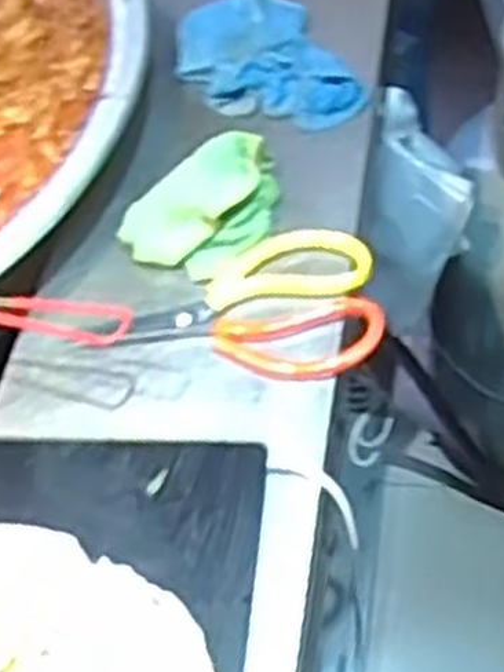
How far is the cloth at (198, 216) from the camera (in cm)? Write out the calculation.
Edge pixels: (135, 262), (269, 154)
True size: about 11.2 cm
Size in pixels = sqrt((269 - 135)^2 + (262 - 154)^2) = 172 px
Focal length: about 1090 px
Depth = focal length * true size / size in pixels = 1090 * 11.2 / 172 = 71.0 cm
